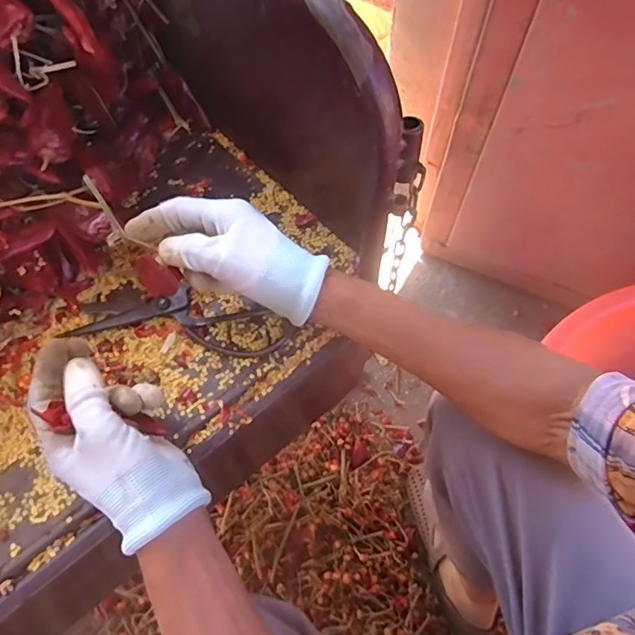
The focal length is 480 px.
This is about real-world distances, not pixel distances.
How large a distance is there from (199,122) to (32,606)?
0.71m

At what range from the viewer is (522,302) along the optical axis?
92.6cm

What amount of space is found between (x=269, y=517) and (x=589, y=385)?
0.51 metres

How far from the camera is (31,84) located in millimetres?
417

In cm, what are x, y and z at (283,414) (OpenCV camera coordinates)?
(-5.7, 16.3, 81.8)

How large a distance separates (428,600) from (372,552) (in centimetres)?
12.0

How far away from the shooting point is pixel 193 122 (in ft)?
1.72

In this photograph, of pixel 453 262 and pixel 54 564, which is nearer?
pixel 54 564

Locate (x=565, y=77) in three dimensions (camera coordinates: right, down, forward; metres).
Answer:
(0.302, -0.292, 0.588)

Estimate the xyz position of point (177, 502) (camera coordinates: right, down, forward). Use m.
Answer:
(-0.089, 0.117, 0.307)

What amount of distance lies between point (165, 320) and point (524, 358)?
0.29m

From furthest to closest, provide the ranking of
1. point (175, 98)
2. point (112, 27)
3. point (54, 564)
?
point (175, 98), point (112, 27), point (54, 564)

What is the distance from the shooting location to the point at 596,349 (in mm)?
823

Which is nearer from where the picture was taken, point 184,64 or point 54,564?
point 54,564

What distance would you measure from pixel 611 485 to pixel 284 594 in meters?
0.51

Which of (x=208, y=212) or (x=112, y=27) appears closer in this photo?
(x=208, y=212)

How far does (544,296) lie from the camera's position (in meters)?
0.92

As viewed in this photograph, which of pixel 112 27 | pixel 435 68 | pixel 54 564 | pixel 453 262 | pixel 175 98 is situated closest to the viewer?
pixel 54 564

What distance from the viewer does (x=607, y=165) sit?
654 millimetres

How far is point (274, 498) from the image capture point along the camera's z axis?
728mm

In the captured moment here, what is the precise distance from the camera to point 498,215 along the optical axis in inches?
32.75

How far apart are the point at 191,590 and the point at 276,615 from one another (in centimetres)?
13.5

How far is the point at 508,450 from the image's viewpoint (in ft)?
1.30
